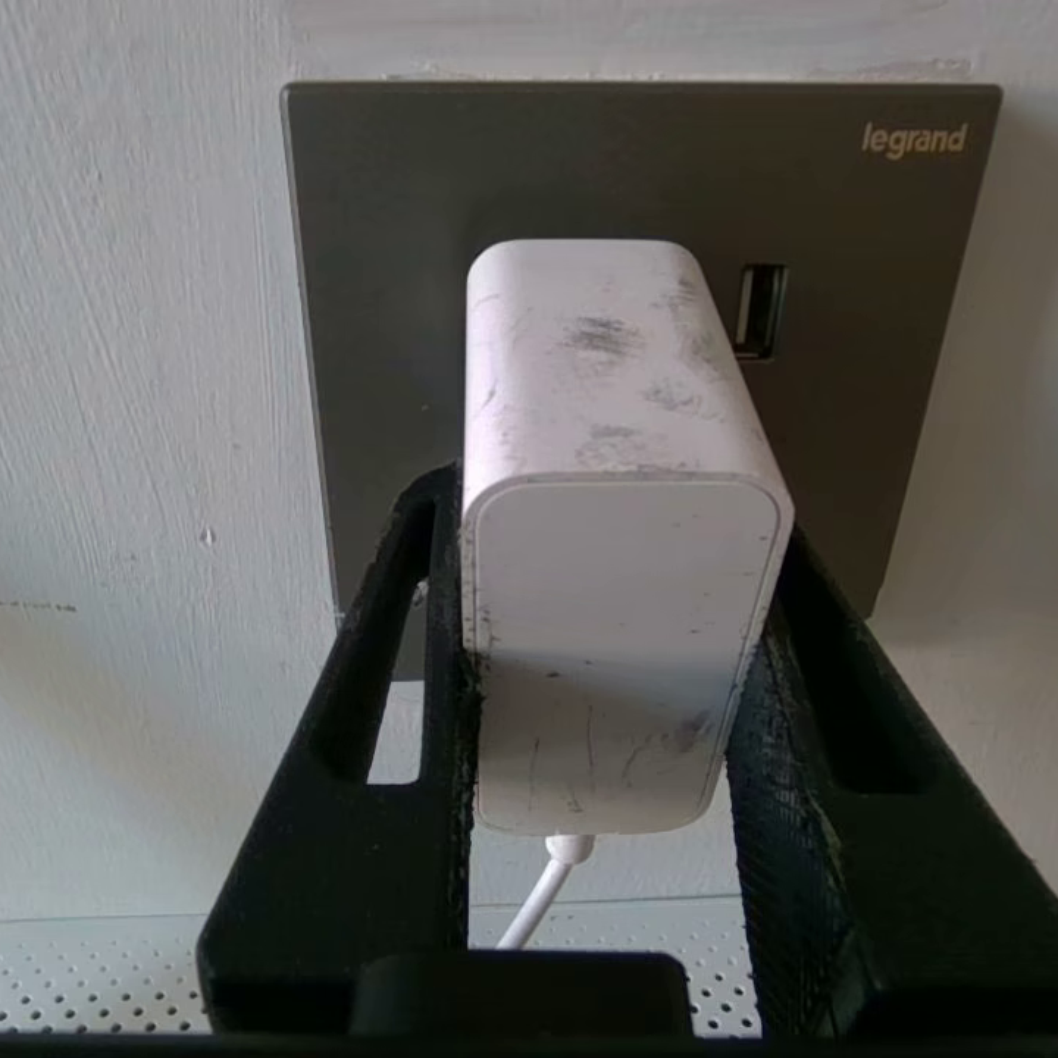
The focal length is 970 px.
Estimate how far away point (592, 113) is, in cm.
11.7
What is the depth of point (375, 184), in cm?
12.0
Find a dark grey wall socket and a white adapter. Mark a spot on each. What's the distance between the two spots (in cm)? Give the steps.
Dark grey wall socket: pixel (807, 181), depth ≈ 12.1 cm
White adapter: pixel (625, 531), depth ≈ 9.1 cm
Offset across the image ≈ 5.2 cm
Depth offset = 12.1 − 9.1 = 3.0 cm
Distance = √(offset across the image² + depth offset²) = √(5.2² + 3.0²) = 6.0 cm
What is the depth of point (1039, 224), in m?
0.131
